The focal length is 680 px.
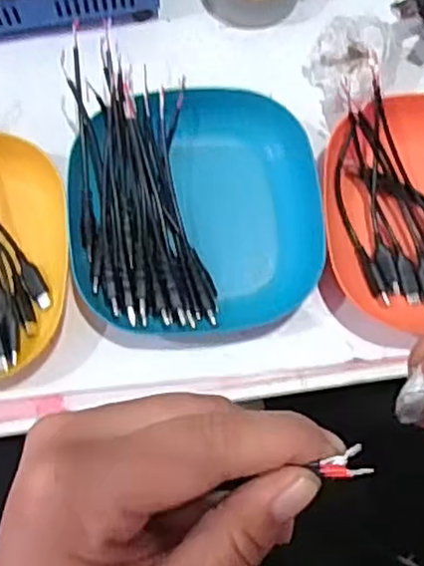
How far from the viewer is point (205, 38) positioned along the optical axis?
16.93 inches

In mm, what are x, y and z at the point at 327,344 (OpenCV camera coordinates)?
(64, 33, 382)

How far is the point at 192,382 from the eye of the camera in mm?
382

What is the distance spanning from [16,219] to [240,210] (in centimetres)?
13.1

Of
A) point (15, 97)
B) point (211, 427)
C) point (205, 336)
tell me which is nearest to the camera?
point (211, 427)

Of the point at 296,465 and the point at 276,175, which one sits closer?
the point at 296,465

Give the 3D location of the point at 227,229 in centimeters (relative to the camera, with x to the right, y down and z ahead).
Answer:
(0.9, -3.1, 39.2)

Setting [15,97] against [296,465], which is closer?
[296,465]

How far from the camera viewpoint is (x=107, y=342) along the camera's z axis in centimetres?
38.3

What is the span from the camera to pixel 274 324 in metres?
0.375

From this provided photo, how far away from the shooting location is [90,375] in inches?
14.99

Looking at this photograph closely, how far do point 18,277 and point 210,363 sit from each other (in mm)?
117

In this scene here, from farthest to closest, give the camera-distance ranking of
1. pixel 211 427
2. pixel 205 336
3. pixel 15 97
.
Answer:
pixel 15 97 → pixel 205 336 → pixel 211 427

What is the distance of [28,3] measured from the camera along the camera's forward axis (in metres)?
0.397

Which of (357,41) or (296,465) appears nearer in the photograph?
(296,465)

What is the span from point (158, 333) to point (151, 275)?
32mm

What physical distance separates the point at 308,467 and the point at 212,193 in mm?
223

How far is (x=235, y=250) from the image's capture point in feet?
1.276

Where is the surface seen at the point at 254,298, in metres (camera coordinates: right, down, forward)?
(0.023, 0.008, 0.379)

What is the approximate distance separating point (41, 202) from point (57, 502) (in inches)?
9.59

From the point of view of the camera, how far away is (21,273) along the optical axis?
1.248 feet

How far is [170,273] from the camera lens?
0.368 metres

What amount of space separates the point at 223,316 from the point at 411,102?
0.556 feet
